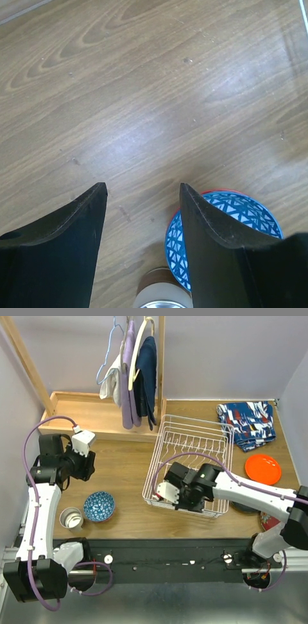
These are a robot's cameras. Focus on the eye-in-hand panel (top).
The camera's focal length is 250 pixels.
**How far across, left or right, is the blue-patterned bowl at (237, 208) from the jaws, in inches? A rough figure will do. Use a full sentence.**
The lateral shift required before the jaws line up with the blue-patterned bowl at (237, 208) is 4 in to the right.

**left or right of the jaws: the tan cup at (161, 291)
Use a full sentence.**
Relative to the gripper, the tan cup at (161, 291) is on the right.

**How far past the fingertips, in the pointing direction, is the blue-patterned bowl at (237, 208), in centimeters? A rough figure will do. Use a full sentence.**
Depth-wise, along the approach, the blue-patterned bowl at (237, 208) lies in front of the fingers by 4 cm.

